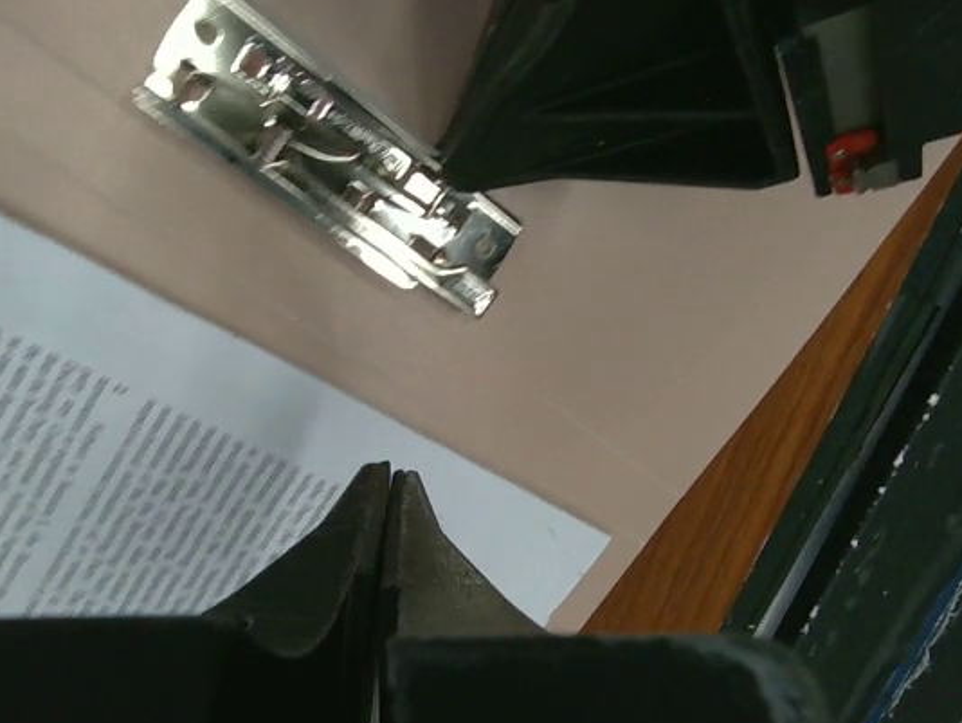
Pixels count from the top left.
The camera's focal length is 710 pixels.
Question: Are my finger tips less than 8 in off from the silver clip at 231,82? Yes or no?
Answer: Yes

